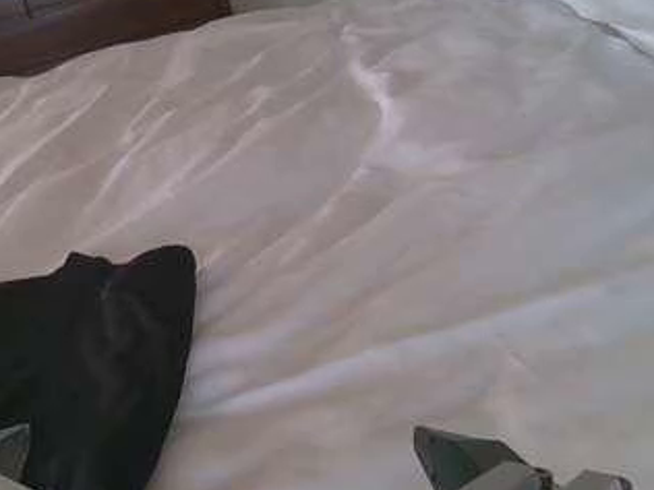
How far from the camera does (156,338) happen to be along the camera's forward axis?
1.493ft

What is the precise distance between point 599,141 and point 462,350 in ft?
0.747

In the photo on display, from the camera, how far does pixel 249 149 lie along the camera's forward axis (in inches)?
29.86

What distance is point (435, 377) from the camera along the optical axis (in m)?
0.400

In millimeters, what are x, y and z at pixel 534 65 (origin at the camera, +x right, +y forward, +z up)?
(186, 786, 164)

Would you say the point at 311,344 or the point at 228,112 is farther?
the point at 228,112

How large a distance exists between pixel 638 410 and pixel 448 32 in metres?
0.745

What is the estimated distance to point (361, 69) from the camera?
0.991 meters

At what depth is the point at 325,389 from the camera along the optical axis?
409 millimetres

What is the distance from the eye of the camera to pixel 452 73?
0.843m

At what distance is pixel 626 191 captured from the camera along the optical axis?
1.666 ft

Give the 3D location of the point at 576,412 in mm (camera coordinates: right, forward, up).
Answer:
(102, 358, -70)

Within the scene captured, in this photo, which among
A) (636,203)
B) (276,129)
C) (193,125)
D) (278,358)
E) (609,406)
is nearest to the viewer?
(609,406)

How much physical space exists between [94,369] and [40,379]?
0.034m

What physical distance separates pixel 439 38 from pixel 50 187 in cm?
49.2

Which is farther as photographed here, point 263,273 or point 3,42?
point 3,42

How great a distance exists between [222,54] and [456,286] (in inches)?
37.45

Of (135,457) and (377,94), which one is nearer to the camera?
(135,457)

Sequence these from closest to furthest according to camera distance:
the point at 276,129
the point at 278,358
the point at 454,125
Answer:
the point at 278,358 < the point at 454,125 < the point at 276,129

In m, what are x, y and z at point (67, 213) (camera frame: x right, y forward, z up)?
(-0.238, 0.722, 0.029)

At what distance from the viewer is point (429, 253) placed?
0.506 m

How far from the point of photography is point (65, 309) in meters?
0.516

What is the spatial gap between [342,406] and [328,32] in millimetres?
1039
